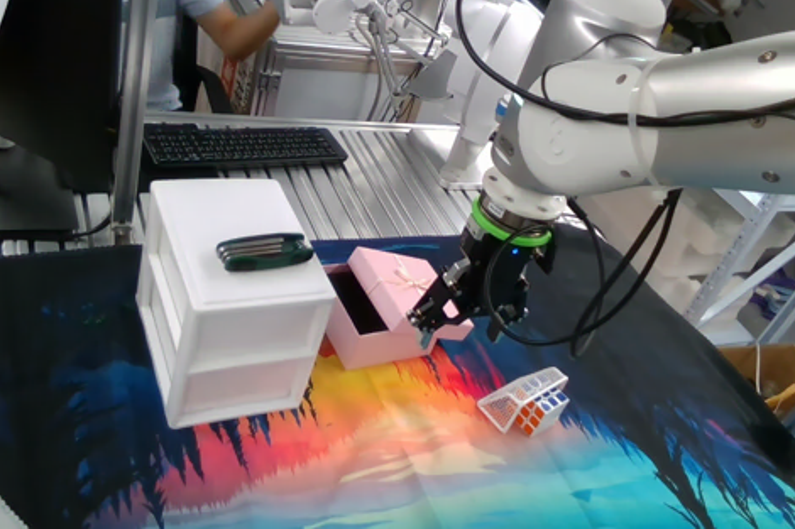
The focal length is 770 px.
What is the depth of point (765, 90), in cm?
43.6
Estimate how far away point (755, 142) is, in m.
0.45
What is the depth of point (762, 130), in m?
0.44
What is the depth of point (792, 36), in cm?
44.7
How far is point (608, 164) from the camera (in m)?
0.53
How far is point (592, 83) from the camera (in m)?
0.53
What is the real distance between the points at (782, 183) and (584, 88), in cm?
14.3
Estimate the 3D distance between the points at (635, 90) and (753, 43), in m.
0.07
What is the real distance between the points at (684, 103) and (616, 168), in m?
0.07
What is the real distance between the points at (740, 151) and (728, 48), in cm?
7.0
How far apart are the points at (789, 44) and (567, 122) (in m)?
0.15
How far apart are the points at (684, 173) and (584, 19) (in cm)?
20.4
